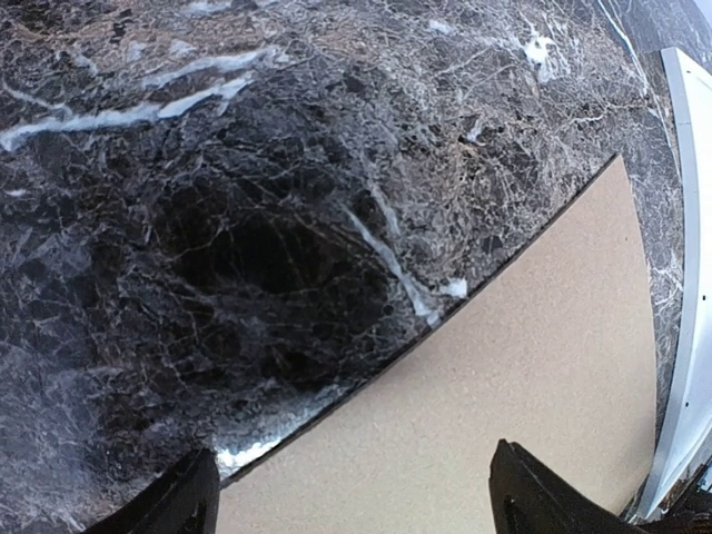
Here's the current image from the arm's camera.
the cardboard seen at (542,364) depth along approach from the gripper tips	57 mm
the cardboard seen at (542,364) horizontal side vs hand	right
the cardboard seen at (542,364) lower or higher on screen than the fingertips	higher
